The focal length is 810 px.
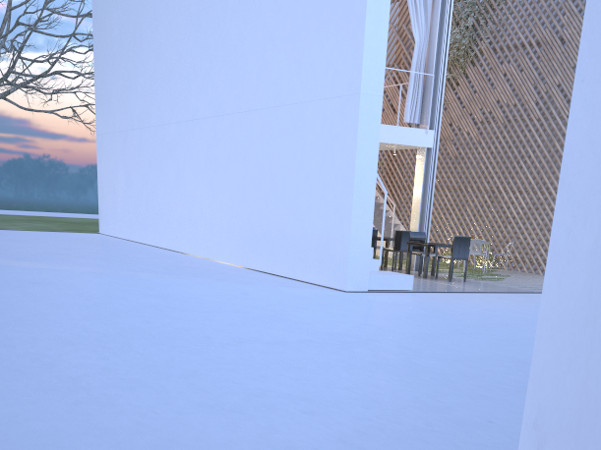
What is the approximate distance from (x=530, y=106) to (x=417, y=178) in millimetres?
1993

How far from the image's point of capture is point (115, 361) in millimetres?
3231

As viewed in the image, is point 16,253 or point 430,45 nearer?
point 16,253

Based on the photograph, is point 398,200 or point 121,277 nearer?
point 121,277

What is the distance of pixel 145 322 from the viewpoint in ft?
14.1

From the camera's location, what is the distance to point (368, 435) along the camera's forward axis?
231 cm

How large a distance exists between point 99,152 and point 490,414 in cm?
1107

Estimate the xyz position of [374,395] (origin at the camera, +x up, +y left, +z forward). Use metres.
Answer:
(-0.58, -0.26, 2.86)

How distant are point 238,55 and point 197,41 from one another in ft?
3.66

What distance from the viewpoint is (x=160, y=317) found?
14.8 ft

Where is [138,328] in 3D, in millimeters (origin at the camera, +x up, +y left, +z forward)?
(-499, 804, 4083)

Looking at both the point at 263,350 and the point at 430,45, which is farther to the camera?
the point at 430,45

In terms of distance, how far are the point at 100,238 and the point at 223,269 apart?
180 inches

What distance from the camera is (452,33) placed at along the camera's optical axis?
11381mm

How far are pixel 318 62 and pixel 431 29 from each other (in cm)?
242

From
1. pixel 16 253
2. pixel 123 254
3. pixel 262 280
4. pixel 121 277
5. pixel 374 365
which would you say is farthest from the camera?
pixel 123 254

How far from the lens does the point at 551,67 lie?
394 inches

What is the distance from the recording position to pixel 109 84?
12433 mm

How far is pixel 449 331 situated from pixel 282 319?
0.94 meters

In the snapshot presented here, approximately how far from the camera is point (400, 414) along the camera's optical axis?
260 centimetres

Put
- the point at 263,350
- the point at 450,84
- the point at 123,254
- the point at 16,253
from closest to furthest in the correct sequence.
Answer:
1. the point at 263,350
2. the point at 16,253
3. the point at 123,254
4. the point at 450,84

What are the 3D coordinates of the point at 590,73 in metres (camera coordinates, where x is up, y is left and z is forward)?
(0.27, -0.56, 1.74)

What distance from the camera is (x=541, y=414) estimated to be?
175 cm
